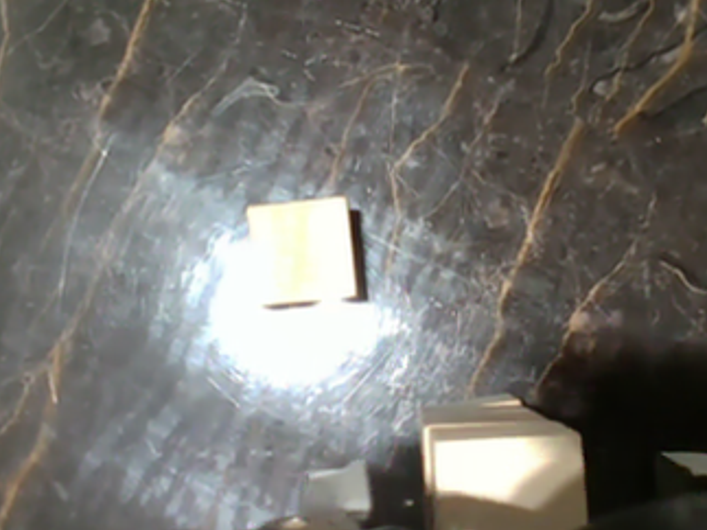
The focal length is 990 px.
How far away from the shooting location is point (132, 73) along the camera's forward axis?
33.2cm

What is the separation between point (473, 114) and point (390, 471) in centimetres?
11.9

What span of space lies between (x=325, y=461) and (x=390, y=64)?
132mm

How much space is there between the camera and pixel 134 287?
326 mm

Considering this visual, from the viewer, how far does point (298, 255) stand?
0.295 metres

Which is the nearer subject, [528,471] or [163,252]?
[528,471]

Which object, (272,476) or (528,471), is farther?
(272,476)

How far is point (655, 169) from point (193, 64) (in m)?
0.155

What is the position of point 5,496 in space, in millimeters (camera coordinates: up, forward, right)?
(-75, 323, -113)

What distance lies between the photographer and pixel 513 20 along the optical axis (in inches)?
12.87

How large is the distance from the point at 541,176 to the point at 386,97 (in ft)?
0.187

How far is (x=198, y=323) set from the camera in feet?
1.064

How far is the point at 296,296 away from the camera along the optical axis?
0.294m

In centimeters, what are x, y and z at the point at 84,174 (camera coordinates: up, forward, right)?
(3.0, 33.0, -9.0)

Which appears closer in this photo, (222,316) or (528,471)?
(528,471)

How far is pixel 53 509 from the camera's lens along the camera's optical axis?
1.055ft

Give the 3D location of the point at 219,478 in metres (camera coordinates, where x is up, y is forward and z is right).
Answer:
(-0.069, 0.320, -0.043)

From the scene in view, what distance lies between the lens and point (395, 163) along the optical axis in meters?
0.325

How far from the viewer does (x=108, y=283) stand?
1.073ft

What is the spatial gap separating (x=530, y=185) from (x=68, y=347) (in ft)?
0.526

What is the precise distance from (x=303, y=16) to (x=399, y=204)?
71mm
